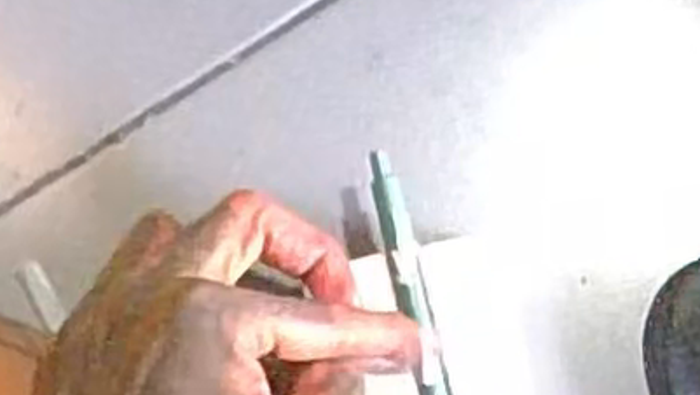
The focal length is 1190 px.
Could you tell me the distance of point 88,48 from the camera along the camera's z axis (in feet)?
1.533

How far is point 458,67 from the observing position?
1.536ft

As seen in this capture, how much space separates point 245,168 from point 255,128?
0.016m

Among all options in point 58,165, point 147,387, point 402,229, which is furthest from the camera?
point 58,165

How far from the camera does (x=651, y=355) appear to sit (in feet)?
1.480

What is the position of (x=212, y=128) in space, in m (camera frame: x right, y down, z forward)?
(-0.052, -0.026, 0.464)

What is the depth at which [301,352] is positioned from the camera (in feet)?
1.171

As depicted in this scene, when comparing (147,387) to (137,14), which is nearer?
(147,387)

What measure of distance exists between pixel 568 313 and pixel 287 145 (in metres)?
0.127

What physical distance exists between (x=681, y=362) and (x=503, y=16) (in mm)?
153

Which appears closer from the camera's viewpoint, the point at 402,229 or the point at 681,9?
the point at 402,229

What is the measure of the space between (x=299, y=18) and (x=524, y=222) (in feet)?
0.386

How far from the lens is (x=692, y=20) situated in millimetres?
470

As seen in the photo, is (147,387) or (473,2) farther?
(473,2)

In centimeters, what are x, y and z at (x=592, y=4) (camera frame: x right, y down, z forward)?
(9.7, -7.7, 47.2)

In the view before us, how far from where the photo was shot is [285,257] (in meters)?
0.383

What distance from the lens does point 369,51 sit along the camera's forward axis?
1.530 ft

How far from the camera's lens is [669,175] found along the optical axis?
46.6 centimetres

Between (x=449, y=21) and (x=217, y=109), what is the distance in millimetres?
96

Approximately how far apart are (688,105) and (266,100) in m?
0.167

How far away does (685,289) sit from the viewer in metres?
0.452

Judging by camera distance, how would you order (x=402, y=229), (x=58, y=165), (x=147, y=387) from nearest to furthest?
(x=147, y=387)
(x=402, y=229)
(x=58, y=165)

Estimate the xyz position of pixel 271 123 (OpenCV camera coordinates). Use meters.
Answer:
(-0.029, -0.028, 0.464)
